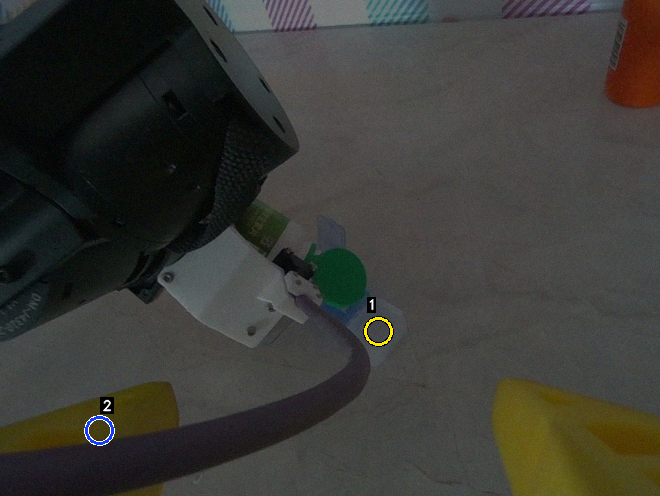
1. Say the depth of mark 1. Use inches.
~11 inches
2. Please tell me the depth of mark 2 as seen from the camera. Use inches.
~3 inches
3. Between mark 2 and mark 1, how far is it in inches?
~9 inches
